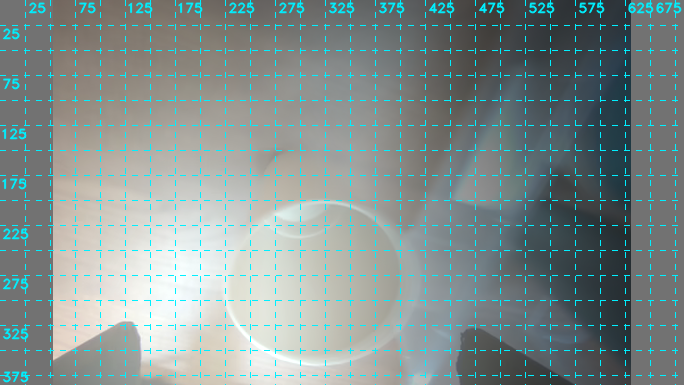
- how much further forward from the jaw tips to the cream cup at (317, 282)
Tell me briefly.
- The cream cup at (317, 282): 5.4in.
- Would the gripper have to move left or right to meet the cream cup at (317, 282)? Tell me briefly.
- Right.
